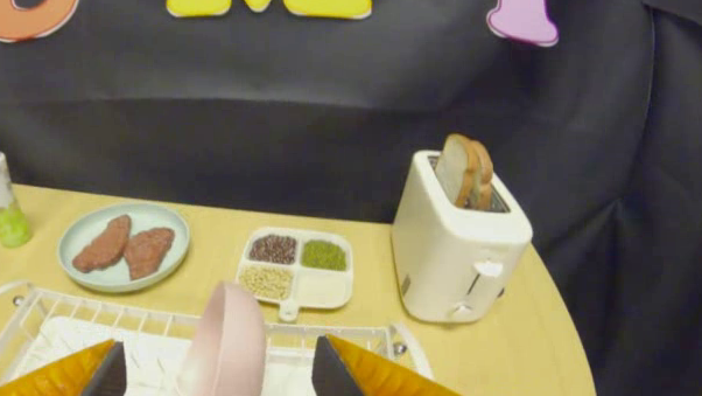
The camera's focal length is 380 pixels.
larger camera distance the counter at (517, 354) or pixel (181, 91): pixel (181, 91)
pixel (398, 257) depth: 21.7 inches
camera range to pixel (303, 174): 26.9 inches
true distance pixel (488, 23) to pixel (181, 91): 22.2 inches
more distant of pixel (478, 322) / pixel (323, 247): pixel (323, 247)
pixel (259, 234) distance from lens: 22.4 inches
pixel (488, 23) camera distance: 22.4 inches
